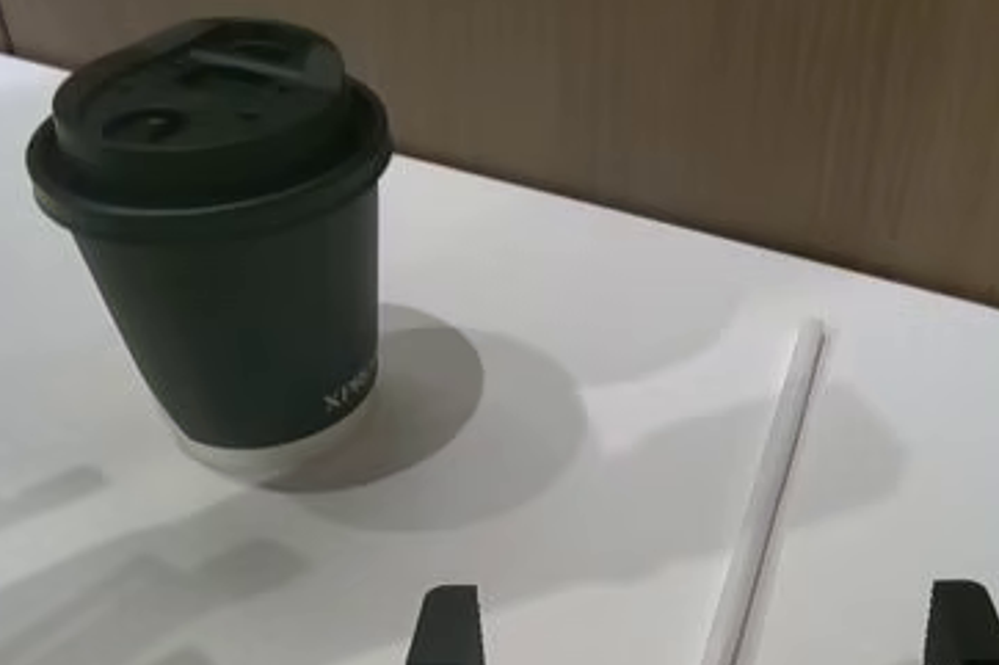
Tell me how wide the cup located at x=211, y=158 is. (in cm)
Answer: For the cup located at x=211, y=158, the width is 8.2cm.
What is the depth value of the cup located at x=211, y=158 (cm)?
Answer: In camera coordinates, the cup located at x=211, y=158 has a depth of 24.8cm.
